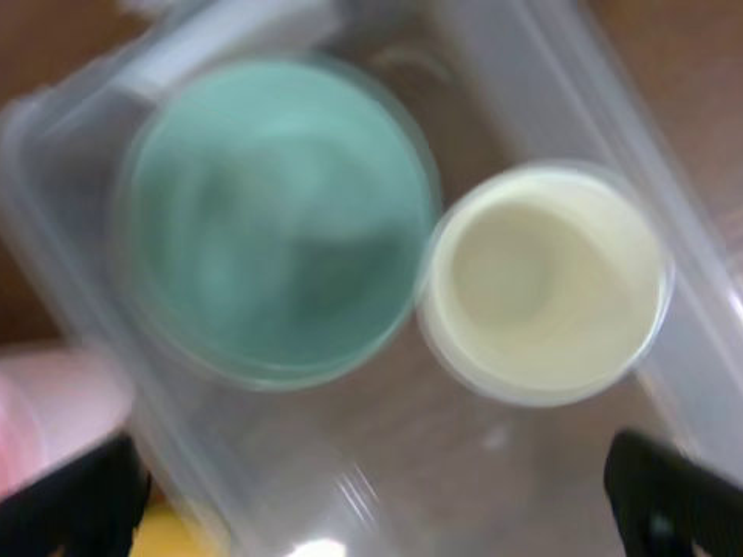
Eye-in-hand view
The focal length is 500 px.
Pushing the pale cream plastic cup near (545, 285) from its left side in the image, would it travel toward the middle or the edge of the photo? the edge
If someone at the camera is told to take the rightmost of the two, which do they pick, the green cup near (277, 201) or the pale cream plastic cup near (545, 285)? the pale cream plastic cup
